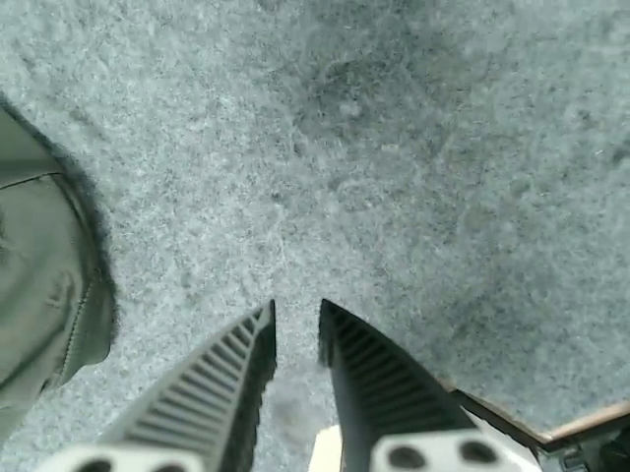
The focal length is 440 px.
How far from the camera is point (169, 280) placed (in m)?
0.230

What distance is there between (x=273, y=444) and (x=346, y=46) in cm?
20.9

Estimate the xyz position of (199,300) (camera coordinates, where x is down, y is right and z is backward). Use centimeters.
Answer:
(3.3, -5.9, -23.1)

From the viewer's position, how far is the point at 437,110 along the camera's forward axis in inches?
8.03

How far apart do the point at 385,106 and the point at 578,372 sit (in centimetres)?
17.0

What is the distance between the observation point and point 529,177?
20.9cm

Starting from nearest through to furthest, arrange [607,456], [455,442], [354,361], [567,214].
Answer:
[455,442], [354,361], [567,214], [607,456]

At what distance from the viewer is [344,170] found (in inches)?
8.34

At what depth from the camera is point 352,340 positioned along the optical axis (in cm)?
11.2

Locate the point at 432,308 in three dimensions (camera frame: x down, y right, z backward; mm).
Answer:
(36, 60, -225)

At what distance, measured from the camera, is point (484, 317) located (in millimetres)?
227

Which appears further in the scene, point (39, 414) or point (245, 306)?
point (39, 414)

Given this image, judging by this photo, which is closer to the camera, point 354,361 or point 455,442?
point 455,442

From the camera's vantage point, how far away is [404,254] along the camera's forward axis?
0.220m

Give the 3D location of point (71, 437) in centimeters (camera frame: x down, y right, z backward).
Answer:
(11.5, -14.0, -25.7)

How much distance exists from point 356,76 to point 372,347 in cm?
13.7

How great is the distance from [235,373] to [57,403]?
211 mm

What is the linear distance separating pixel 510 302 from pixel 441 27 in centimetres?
13.6

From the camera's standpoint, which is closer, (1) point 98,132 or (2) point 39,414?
(1) point 98,132

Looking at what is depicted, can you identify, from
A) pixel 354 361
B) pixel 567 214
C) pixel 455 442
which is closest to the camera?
pixel 455 442

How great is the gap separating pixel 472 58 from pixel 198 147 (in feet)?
0.433

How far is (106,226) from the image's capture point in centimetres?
22.5

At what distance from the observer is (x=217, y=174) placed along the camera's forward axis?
8.48 inches
